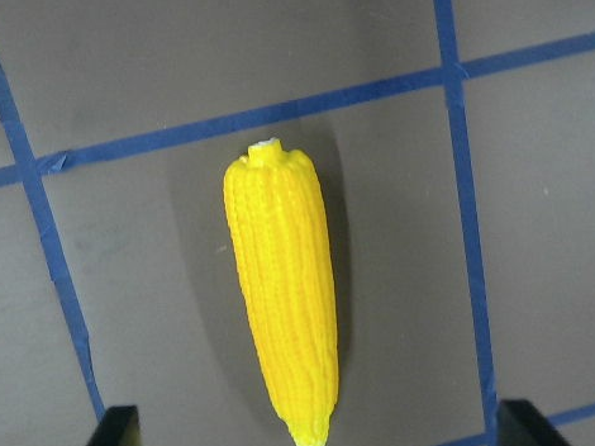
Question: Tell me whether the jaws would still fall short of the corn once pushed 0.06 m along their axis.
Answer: yes

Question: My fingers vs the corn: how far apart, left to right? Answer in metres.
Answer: left 0.008 m

